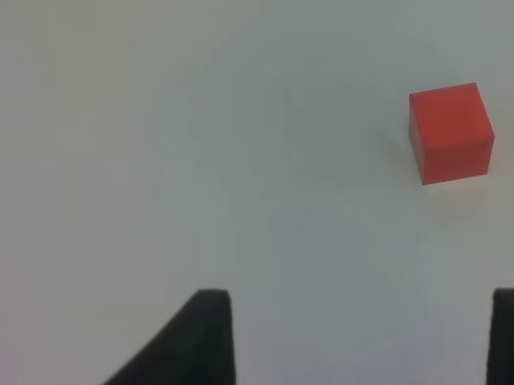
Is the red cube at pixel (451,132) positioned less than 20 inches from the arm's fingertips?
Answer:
yes
